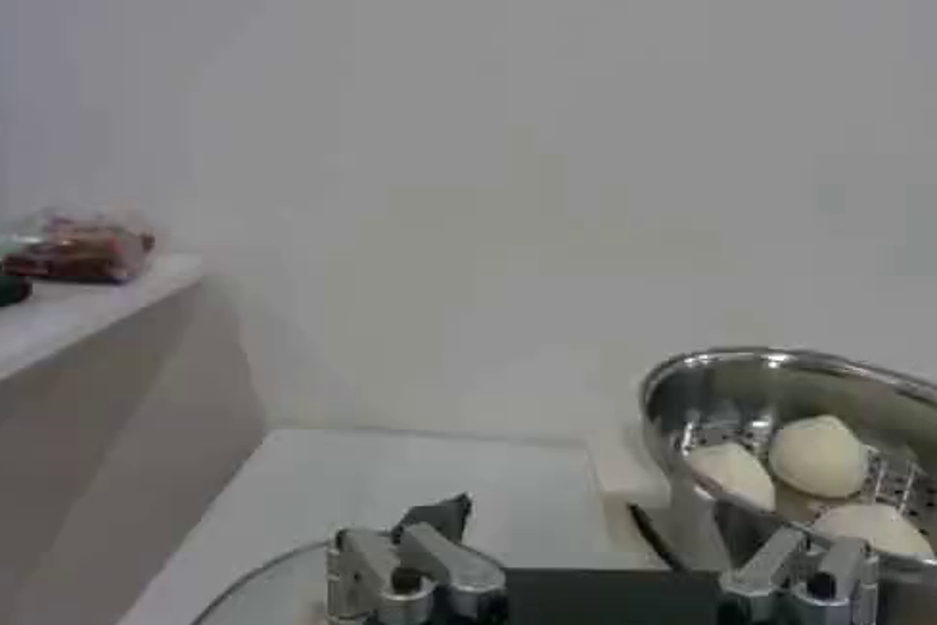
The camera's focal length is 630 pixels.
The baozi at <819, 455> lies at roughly 19 in from the camera.
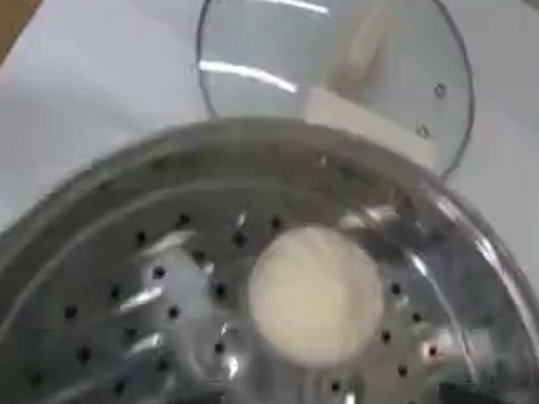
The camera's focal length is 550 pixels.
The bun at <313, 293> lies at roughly 11 in from the camera.
